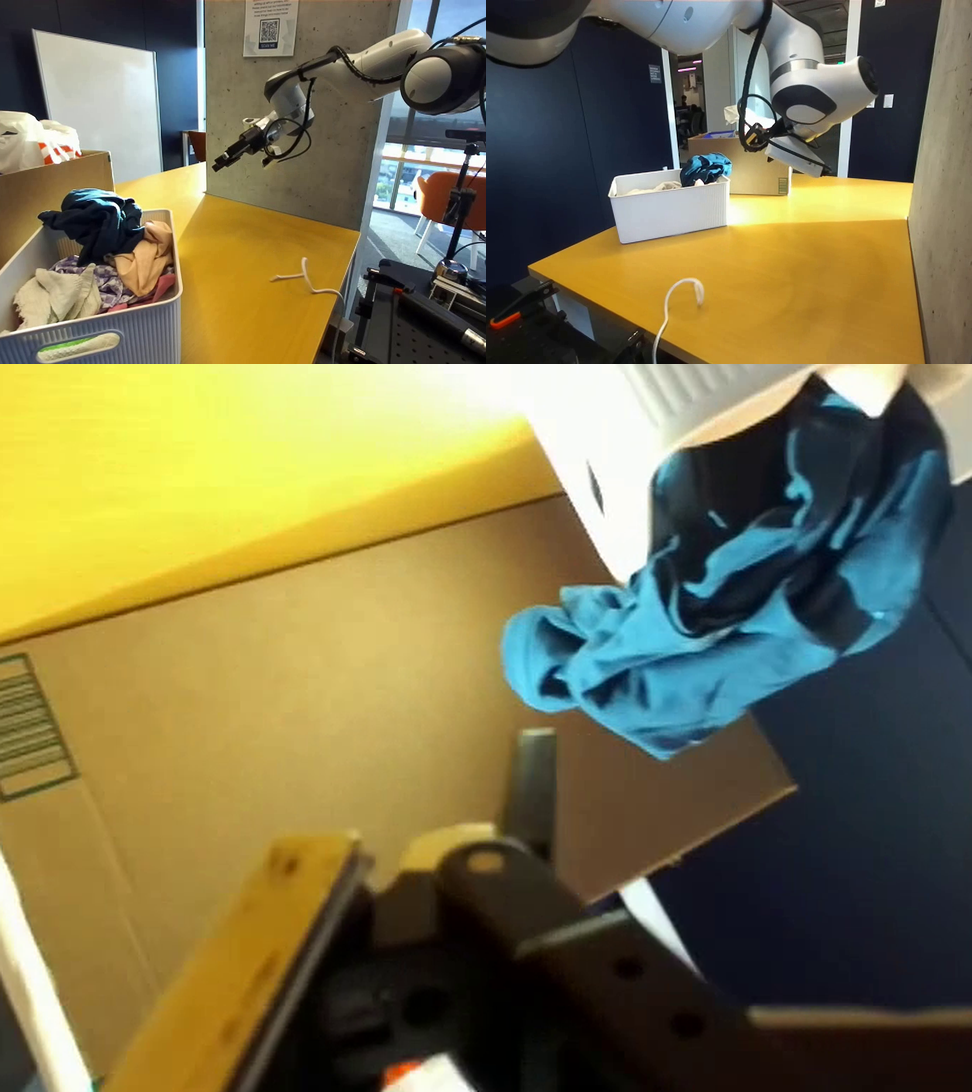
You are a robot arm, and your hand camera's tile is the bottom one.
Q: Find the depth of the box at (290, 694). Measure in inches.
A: 24 in
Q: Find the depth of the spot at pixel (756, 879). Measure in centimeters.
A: 140 cm
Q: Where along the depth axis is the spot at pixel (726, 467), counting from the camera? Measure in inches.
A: 16 in
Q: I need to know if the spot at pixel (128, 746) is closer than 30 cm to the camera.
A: no
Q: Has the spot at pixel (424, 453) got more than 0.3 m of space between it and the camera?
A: yes
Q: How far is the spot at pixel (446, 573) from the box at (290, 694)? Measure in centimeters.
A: 14 cm
